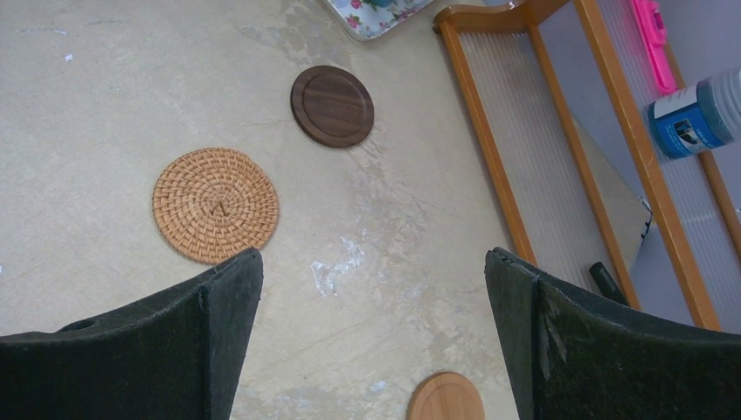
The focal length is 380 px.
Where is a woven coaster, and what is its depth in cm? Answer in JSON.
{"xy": [214, 199], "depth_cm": 31.5}
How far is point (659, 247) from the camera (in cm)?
60.8
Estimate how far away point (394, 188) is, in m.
0.405
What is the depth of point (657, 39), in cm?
40.2
